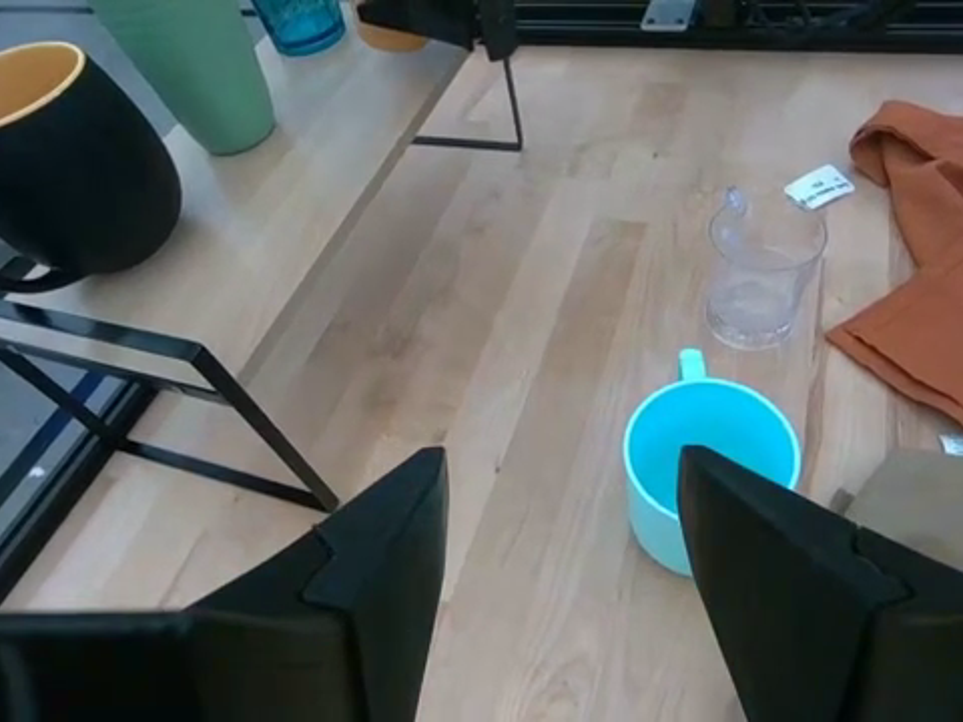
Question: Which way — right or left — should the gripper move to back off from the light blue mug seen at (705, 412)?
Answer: Left

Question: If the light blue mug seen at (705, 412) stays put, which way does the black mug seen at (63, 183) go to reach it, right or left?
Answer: Right

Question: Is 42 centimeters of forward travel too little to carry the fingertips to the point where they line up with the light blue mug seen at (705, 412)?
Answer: No

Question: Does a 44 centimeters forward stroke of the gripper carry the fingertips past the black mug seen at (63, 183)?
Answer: Yes

